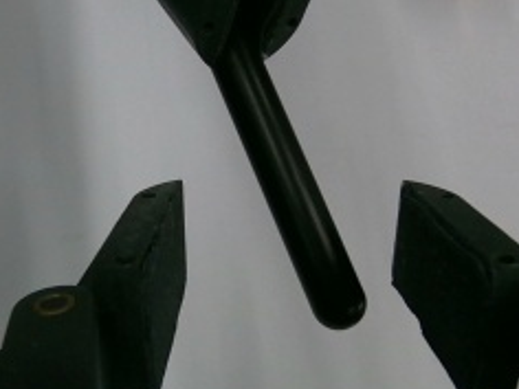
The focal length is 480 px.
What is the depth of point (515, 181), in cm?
33.6
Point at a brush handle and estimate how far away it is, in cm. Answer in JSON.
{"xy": [251, 99], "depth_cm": 10.8}
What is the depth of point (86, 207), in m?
0.194
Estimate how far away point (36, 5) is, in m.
0.201
